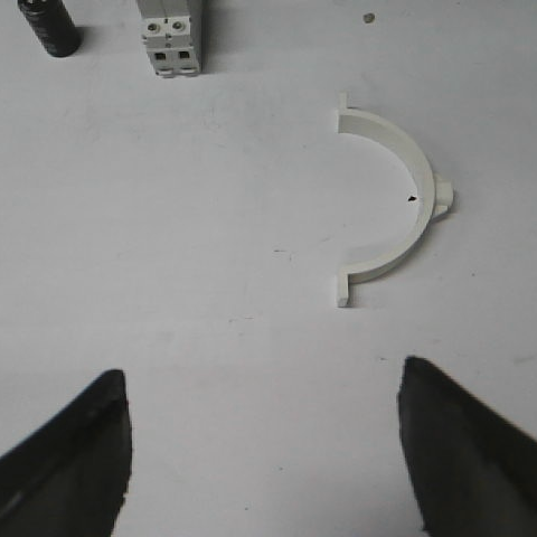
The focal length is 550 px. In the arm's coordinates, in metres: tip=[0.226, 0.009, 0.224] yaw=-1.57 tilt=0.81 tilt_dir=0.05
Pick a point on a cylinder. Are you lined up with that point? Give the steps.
Cylinder: pixel (47, 17)
Spot straight below the gripper: (293, 478)
Error right in the picture ≈ -0.165 m
Error up in the picture ≈ 0.311 m
Picture right, in the arm's axes = (cos(yaw), sin(yaw)) = (cos(-1.57), sin(-1.57)) = (0.001, -1.000)
Picture up, in the arm's axes = (-sin(yaw), cos(yaw)) = (1.000, 0.001)
Move = error right · picture right + error up · picture up = -0.165 · (0.001, -1.000) + 0.311 · (1.000, 0.001) = (0.311, 0.165) m
Target = tip + move = (0.226, 0.009) + (0.311, 0.165) = (0.537, 0.174) m
Length of the move = √(0.311² + 0.165²) = 0.352 m
Lined up (within 0.02 m)? 0.352 ≥ 0.02, so no
